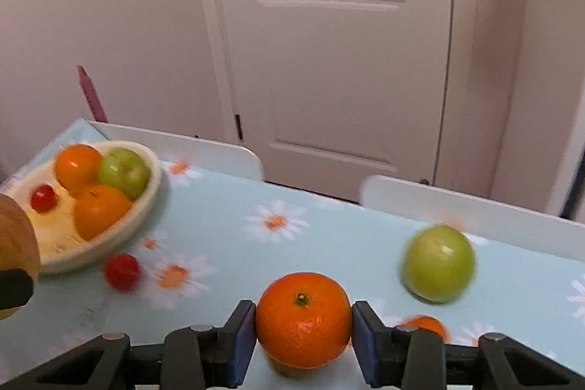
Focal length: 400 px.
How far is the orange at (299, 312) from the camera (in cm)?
13.7
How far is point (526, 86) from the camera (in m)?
0.68
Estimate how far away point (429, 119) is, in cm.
118.6
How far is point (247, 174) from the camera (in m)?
0.40
